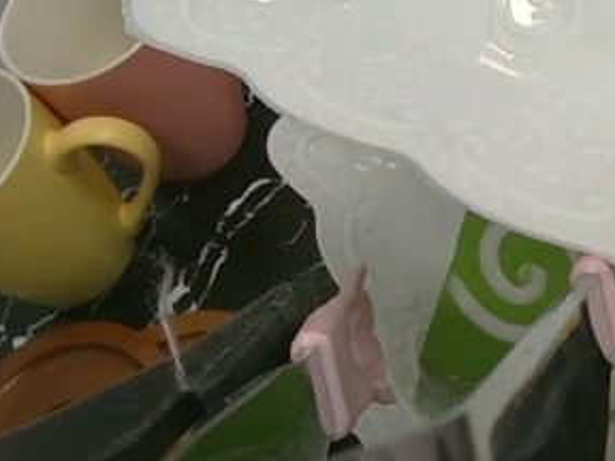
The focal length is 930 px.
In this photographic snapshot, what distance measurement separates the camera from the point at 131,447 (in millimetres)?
89

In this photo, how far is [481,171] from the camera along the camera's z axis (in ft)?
0.41

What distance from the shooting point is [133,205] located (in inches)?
17.68

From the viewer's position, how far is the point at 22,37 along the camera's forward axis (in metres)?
0.44

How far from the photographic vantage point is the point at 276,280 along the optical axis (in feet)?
1.47

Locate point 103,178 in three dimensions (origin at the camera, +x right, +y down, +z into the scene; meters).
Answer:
(-0.087, -0.024, 0.441)

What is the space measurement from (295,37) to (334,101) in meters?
0.01

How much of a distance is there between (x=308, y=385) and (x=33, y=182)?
282 millimetres

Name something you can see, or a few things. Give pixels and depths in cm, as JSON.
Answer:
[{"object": "green swirled pastry", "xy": [496, 295], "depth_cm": 21.0}]

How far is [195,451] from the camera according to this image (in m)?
0.10

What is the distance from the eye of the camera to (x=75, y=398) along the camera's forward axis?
16.44 inches

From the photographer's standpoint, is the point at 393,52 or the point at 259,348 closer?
the point at 259,348

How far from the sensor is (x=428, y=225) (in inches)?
10.27

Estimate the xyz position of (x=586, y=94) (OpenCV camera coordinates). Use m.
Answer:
(0.041, -0.020, 0.131)

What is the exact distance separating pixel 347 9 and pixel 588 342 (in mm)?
68

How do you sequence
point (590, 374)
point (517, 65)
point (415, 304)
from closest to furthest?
point (590, 374) → point (517, 65) → point (415, 304)

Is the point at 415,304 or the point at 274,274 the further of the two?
the point at 274,274
